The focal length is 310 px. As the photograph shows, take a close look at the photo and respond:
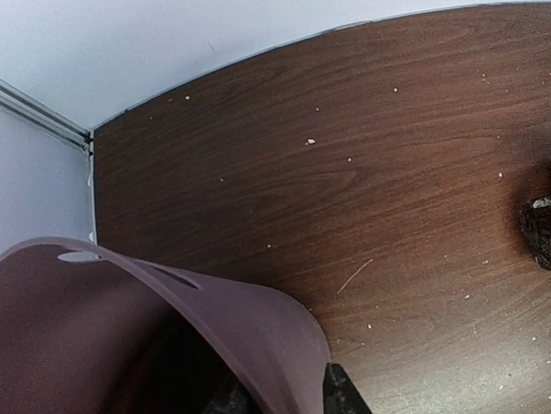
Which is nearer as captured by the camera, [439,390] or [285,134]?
[439,390]

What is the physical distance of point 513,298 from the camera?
289mm

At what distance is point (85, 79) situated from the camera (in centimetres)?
40.3

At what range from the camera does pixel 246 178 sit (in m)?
0.40

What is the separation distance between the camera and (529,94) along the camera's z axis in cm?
33.3

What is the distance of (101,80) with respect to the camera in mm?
419

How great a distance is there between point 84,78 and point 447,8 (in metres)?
0.60

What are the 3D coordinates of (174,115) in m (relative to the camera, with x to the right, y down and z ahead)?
(-0.158, -0.143, 0.459)

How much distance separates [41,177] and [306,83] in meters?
0.45

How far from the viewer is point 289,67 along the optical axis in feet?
1.41

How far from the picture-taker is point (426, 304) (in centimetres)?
31.7

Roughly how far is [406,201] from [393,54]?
22.1 cm

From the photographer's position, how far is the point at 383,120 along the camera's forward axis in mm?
377

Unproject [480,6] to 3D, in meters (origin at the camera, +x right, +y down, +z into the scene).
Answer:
(0.348, -0.350, 0.382)

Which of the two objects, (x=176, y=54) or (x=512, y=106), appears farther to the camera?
(x=176, y=54)

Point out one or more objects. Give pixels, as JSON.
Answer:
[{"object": "bin wall", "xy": [119, 336]}]

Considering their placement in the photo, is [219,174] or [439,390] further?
[219,174]

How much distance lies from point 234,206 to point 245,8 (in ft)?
0.90
